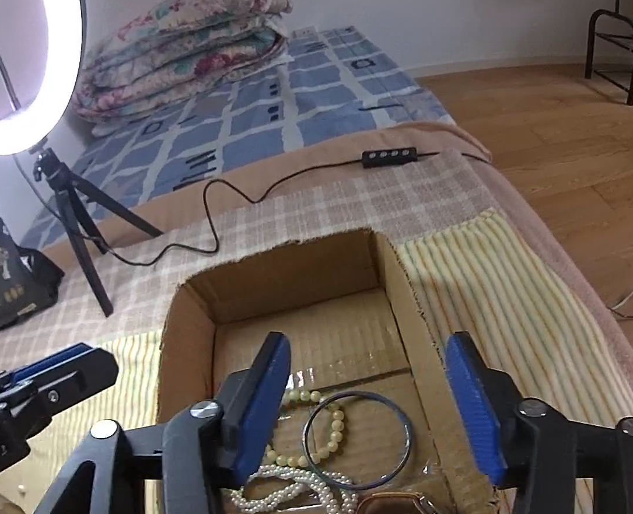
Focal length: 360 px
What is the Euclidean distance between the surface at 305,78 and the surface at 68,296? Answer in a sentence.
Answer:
The distance separating the surface at 305,78 and the surface at 68,296 is roughly 705mm.
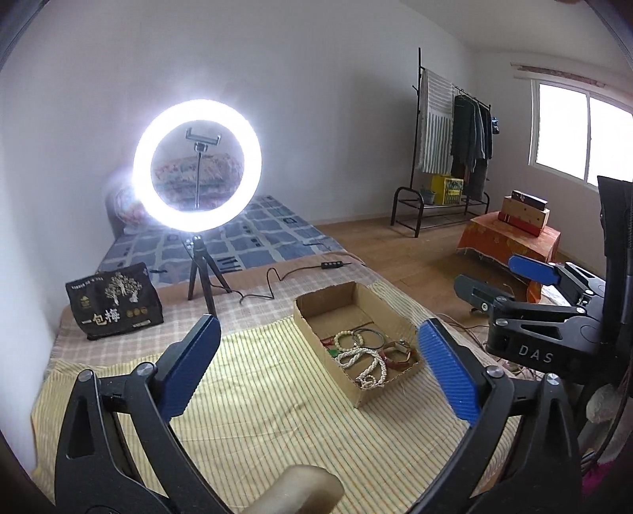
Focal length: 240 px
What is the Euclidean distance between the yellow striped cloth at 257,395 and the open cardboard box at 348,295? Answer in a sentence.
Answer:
The distance separating the yellow striped cloth at 257,395 and the open cardboard box at 348,295 is roughly 314mm.
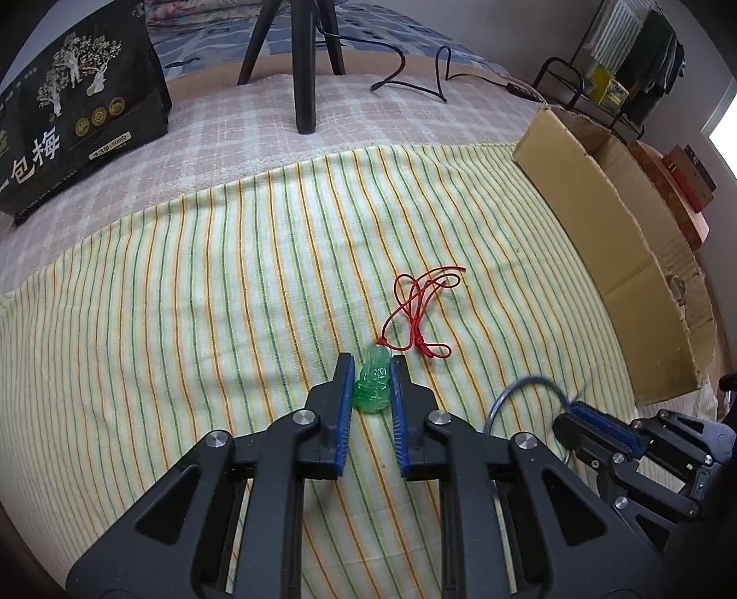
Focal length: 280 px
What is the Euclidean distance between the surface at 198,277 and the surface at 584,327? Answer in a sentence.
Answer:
The distance separating the surface at 198,277 and the surface at 584,327 is roughly 232mm.
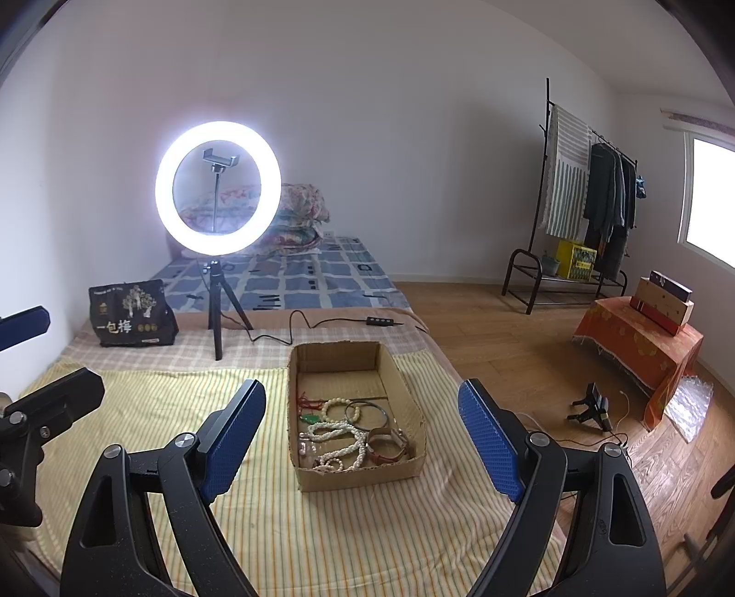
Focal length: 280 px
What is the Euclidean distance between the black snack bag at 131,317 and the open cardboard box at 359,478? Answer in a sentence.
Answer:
The distance separating the black snack bag at 131,317 and the open cardboard box at 359,478 is roughly 587mm.
